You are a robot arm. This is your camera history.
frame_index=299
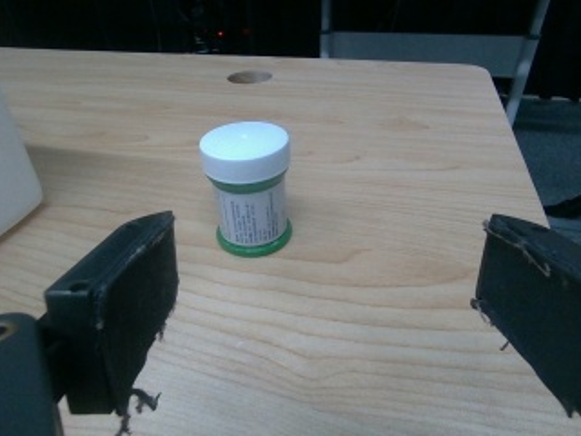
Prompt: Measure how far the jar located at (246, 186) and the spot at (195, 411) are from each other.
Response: 8.8 cm

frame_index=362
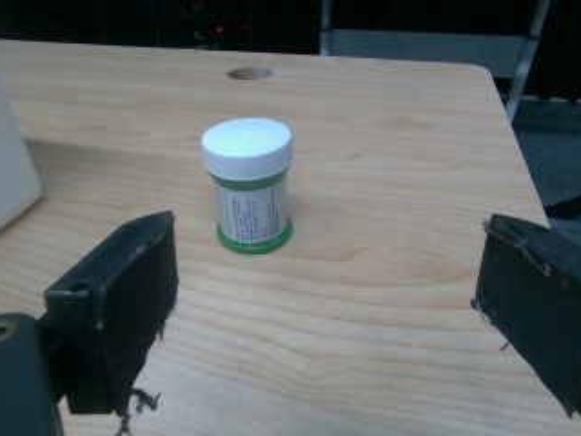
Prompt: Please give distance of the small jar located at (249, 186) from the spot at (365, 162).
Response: 11.5 cm

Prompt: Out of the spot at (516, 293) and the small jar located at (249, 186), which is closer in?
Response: the spot at (516, 293)

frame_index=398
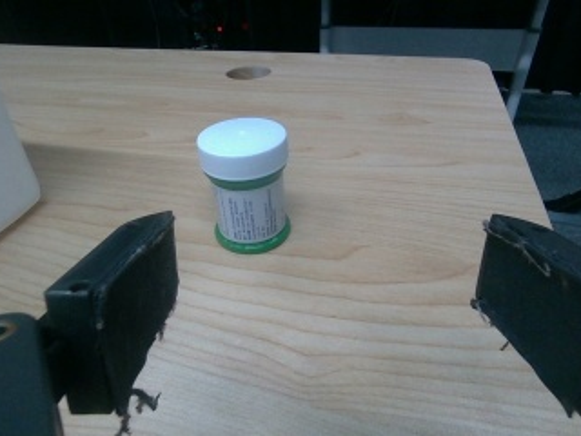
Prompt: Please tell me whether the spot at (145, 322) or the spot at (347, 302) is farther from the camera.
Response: the spot at (347, 302)

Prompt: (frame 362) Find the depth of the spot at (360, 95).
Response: 36.0 cm

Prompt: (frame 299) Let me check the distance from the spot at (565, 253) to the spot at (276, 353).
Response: 10.2 cm

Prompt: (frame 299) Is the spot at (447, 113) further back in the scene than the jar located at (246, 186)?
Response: yes

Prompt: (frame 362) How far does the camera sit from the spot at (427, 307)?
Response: 16.2 cm

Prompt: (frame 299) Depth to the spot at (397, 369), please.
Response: 14.0 cm

